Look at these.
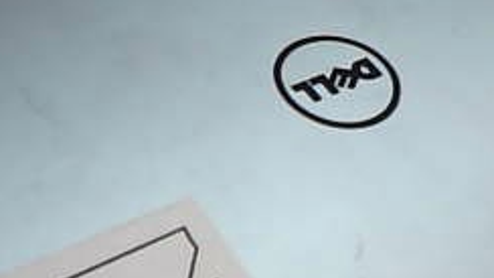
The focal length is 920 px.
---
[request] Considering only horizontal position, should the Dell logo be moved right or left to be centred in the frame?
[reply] left
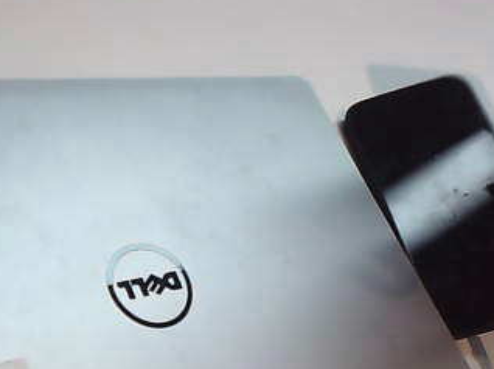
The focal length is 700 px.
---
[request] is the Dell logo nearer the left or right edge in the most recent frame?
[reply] left
